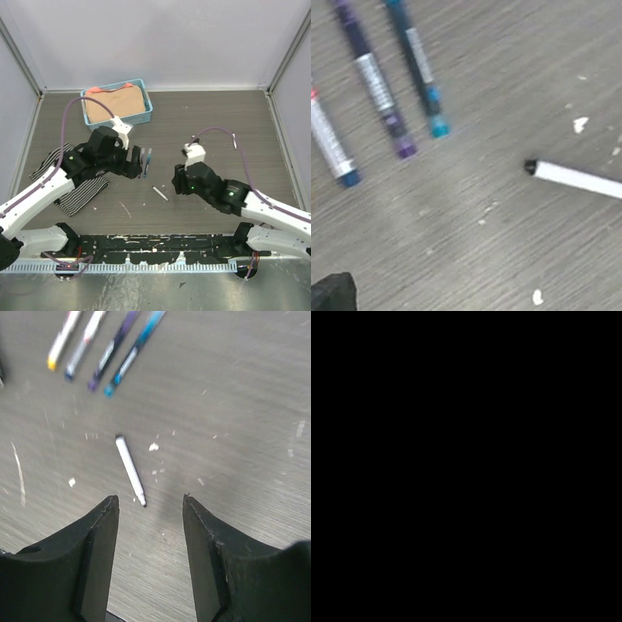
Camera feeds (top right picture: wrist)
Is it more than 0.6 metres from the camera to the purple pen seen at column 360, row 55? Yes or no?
no
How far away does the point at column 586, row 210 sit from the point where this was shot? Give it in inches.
13.3
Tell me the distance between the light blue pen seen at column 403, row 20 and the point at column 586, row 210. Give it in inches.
5.9
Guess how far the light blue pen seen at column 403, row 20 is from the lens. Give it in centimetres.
31.4
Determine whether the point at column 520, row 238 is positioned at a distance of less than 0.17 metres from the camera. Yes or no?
no
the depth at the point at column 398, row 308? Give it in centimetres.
31.5
